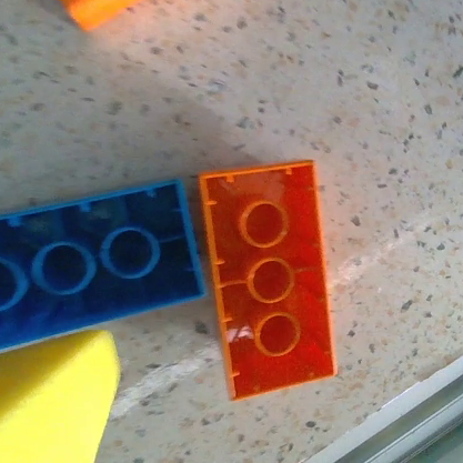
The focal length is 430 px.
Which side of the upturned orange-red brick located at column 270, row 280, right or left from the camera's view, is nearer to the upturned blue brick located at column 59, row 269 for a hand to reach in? left
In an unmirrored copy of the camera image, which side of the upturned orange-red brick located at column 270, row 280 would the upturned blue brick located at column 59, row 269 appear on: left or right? left
